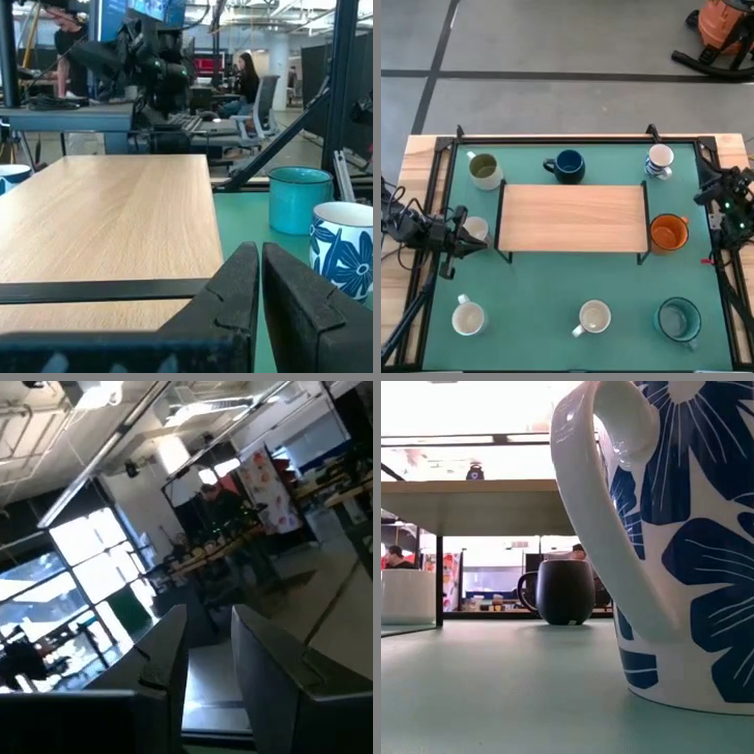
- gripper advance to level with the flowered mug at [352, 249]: 240 millimetres
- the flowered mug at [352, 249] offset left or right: 121 millimetres right
